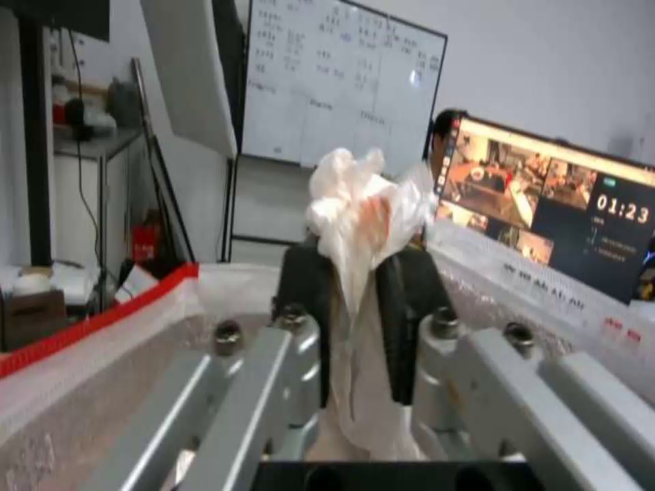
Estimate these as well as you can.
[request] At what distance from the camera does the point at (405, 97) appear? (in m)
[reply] Close to 2.837 m.
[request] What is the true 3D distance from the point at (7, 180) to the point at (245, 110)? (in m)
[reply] I'd say 1.621 m.
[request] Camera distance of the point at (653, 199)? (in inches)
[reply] It's about 39.5 in away.
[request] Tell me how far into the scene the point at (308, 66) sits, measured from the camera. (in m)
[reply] Estimated at 2.509 m.
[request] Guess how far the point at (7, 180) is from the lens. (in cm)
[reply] Roughly 97.2 cm from the viewpoint.
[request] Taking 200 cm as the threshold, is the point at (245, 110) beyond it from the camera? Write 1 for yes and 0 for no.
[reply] 1
